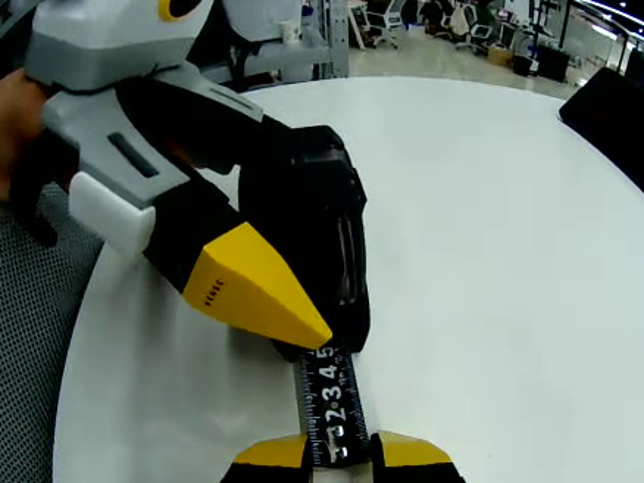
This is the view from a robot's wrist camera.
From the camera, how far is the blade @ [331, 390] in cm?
11.3 centimeters
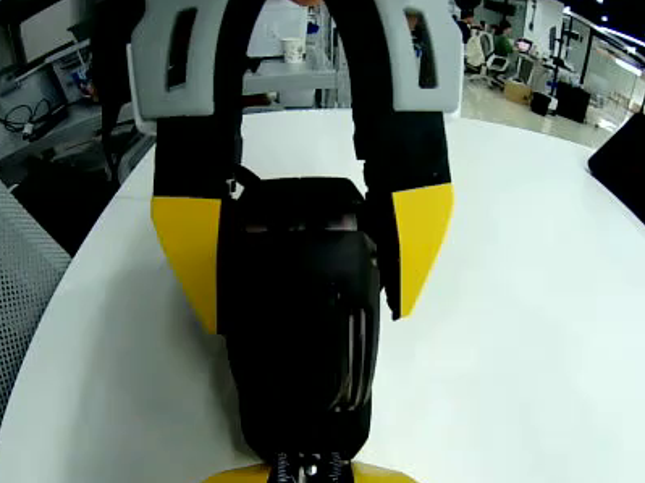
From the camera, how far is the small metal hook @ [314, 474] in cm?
9.5 centimeters
